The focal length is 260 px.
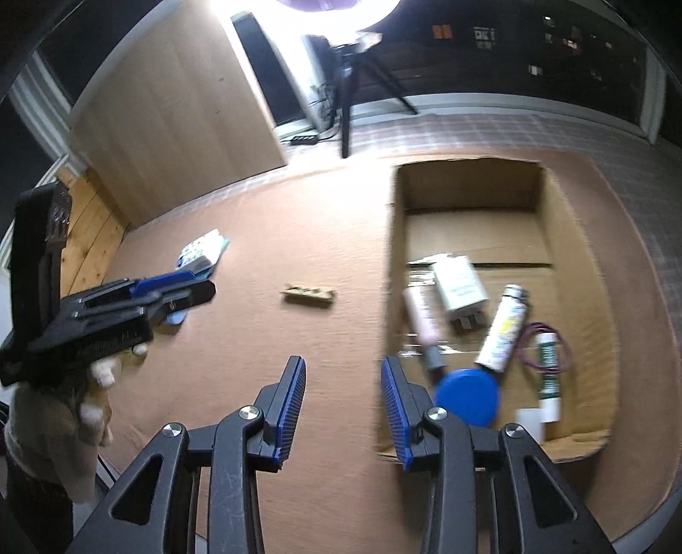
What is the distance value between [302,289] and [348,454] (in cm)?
16.7

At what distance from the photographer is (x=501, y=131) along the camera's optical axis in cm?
32.4

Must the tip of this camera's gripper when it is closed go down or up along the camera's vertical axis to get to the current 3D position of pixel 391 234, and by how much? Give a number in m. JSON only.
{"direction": "up", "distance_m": 0.086}

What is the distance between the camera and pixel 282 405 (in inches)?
3.30

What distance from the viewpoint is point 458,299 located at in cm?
19.6

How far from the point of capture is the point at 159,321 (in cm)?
13.4

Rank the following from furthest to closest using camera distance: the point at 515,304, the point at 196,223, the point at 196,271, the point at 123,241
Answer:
1. the point at 123,241
2. the point at 196,223
3. the point at 196,271
4. the point at 515,304

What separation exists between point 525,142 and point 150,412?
27.97 inches

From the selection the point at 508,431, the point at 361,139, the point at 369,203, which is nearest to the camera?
the point at 508,431

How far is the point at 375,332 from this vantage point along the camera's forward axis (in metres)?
0.235

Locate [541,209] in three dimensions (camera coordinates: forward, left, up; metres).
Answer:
(0.209, -0.214, 0.092)

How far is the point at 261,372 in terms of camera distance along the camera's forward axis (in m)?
0.251

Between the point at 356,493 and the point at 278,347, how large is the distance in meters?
0.160

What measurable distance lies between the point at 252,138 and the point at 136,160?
1.089 ft

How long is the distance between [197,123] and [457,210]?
1.557 feet

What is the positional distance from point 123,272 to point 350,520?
0.706 metres

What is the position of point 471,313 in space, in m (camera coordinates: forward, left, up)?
(0.203, -0.110, -0.015)

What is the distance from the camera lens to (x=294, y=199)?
0.369 metres

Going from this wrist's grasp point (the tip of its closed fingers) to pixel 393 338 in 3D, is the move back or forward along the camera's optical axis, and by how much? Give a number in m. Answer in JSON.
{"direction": "forward", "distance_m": 0.058}

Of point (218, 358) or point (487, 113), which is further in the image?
point (487, 113)

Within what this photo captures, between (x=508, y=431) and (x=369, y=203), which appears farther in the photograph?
(x=369, y=203)

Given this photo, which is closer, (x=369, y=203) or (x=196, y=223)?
(x=369, y=203)

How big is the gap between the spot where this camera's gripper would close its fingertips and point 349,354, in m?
0.106

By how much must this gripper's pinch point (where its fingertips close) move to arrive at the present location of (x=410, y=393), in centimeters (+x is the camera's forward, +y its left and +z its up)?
(-4.0, -2.4, 0.1)

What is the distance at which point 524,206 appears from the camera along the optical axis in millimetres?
233

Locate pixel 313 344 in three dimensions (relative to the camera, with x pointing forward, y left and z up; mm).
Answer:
(249, 27, -47)

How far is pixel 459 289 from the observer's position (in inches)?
7.85
